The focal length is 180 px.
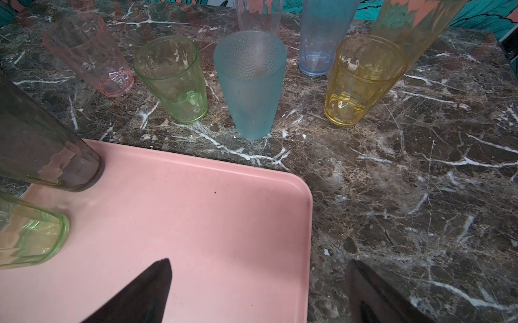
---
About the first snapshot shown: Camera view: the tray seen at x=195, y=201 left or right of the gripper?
left
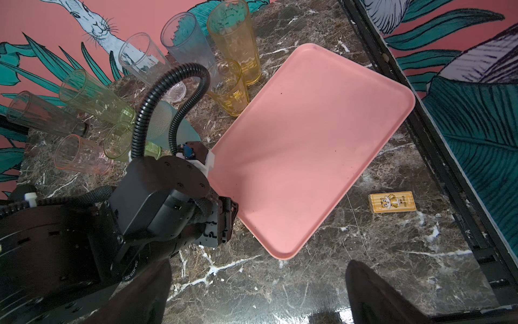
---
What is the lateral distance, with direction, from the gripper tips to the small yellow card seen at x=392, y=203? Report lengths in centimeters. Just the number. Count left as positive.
-22.2
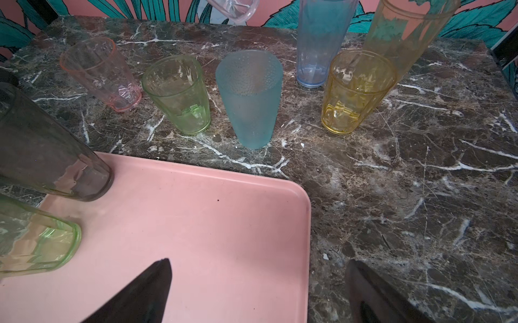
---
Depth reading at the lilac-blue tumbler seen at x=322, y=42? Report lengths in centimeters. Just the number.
28.4
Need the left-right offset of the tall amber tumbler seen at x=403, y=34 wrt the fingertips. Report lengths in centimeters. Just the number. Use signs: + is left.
-18.3
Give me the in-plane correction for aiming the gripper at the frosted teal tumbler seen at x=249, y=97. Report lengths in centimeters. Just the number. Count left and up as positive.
0.5, 6.1
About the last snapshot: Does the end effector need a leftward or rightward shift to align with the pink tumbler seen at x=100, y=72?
left
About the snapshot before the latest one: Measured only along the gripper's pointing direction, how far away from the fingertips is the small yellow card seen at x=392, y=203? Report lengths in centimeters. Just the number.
17.4
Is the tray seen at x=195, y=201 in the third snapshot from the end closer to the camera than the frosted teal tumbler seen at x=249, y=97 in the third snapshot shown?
No.
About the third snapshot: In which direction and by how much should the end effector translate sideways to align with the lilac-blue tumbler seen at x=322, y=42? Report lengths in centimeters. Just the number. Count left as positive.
-10.8
